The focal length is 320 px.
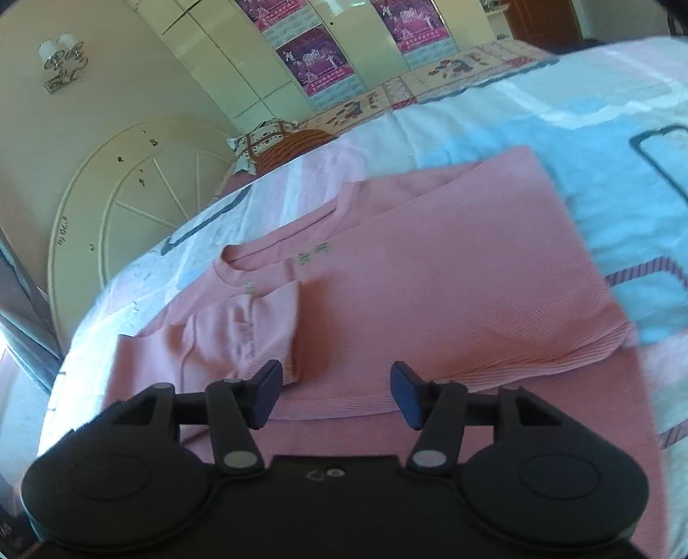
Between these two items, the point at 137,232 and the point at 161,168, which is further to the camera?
the point at 161,168

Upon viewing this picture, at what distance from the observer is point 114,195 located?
1030 mm

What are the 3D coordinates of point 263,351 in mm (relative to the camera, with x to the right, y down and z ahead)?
(-58, 44, 244)

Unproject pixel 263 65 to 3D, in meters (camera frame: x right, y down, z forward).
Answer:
(-0.503, -1.560, 1.729)

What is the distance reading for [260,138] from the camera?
1.43 meters

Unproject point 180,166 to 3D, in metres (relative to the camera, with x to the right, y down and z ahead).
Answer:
(-0.805, -0.661, 1.416)

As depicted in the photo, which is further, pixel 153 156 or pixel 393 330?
pixel 153 156

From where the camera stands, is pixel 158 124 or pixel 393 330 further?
pixel 158 124

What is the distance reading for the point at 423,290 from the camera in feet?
0.65

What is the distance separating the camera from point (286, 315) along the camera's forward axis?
25.2 centimetres

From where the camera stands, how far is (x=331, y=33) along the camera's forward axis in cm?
158.3

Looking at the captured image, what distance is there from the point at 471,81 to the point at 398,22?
107.0cm

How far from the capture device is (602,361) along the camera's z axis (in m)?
0.11

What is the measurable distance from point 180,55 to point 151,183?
48.85 inches

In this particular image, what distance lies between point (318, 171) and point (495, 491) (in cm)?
40.9

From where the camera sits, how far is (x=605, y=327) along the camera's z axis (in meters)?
0.12

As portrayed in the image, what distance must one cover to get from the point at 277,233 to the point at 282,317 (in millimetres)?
132

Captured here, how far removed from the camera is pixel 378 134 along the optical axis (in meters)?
0.37

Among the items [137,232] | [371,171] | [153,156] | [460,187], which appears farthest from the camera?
[153,156]

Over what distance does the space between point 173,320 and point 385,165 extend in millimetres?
314

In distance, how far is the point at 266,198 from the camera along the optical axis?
43.8cm

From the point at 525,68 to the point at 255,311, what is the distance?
1.537 feet

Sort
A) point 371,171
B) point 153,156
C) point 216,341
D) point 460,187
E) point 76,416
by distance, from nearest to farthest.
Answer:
point 460,187, point 216,341, point 371,171, point 76,416, point 153,156
